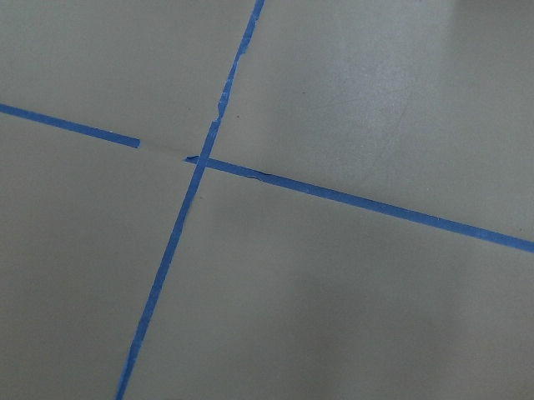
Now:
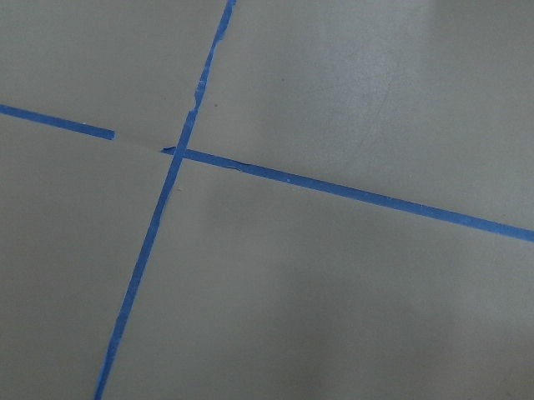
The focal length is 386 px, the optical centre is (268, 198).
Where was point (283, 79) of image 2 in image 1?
[304, 92]
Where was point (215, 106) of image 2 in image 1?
[238, 117]
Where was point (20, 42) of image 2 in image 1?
[51, 52]
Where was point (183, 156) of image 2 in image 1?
[205, 165]
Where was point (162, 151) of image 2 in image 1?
[185, 160]
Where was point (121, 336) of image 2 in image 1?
[143, 338]
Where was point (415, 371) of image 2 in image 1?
[430, 381]
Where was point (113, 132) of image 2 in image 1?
[138, 141]
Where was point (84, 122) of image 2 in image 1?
[111, 131]
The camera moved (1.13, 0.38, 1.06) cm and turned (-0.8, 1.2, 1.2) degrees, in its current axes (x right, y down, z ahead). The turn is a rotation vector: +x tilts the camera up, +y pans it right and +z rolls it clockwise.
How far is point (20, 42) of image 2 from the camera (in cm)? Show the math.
In image 1: (51, 52)
Lens distortion: small
With the camera's turn undone = (51, 52) rotated by (0.8, -1.2, -1.2) degrees = (36, 49)
Disparity in x = 36 − 20 = 16 px
Pixels from centre = 36 − 268 = -232 px
Depth = (focal length × move right − pixels from centre × move ahead) / disparity = (386 × 1.13 − (-232) × 1.06) / 16 = (436.18 − (-245.92)) / 16 = 682.1 / 16 = 42.6 cm
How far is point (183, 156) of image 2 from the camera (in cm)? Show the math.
In image 1: (205, 165)
Lens distortion: small
With the camera's turn undone = (205, 165) rotated by (0.8, -1.2, -1.2) degrees = (196, 161)
Disparity in x = 196 − 183 = 13 px
Pixels from centre = 196 − 268 = -72 px
Depth = (focal length × move right − pixels from centre × move ahead) / disparity = (386 × 1.13 − (-72) × 1.06) / 13 = (436.18 − (-76.32)) / 13 = 512.5 / 13 = 39.4 cm
